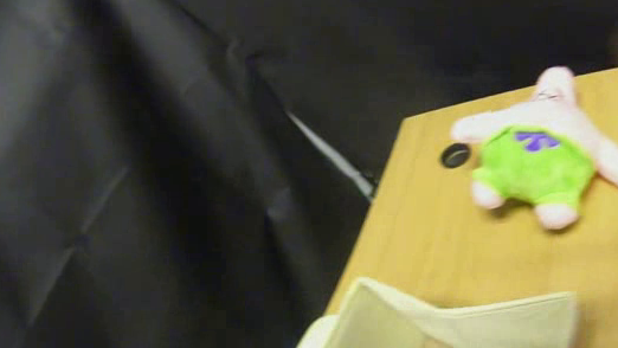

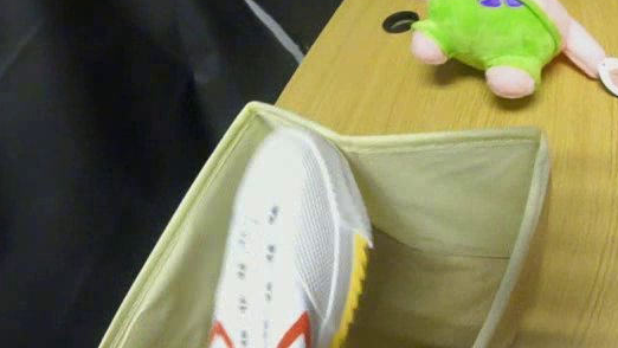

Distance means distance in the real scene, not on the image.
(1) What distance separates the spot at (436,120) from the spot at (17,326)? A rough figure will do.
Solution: Measured point to point, the spot at (436,120) and the spot at (17,326) are 889 mm apart.
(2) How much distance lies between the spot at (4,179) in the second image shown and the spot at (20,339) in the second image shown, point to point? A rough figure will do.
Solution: The distance of the spot at (4,179) in the second image shown from the spot at (20,339) in the second image shown is about 396 mm.
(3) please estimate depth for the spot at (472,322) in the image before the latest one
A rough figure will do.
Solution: The camera's distance to the spot at (472,322) in the image before the latest one comes out to 279 mm.
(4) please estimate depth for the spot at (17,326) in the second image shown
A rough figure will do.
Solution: Measured from the camera, the spot at (17,326) in the second image shown is 587 mm away.
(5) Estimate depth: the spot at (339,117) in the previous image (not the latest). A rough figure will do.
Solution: As far as I can tell, the spot at (339,117) in the previous image (not the latest) is 1102 mm from the camera.
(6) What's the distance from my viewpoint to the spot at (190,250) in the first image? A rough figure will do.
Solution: The range from the camera to the spot at (190,250) in the first image is 837 mm.
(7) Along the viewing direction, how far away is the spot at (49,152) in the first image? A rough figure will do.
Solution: From the lens, the spot at (49,152) in the first image is about 711 mm away.
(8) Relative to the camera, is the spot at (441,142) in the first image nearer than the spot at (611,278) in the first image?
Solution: no
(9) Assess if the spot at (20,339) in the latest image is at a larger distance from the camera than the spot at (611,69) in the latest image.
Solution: yes
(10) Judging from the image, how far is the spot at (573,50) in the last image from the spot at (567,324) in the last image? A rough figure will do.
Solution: In the real scene, the spot at (573,50) in the last image and the spot at (567,324) in the last image are separated by 322 mm, point to point.
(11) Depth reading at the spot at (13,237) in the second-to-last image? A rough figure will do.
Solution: The spot at (13,237) in the second-to-last image lies at roughly 629 mm from the camera.
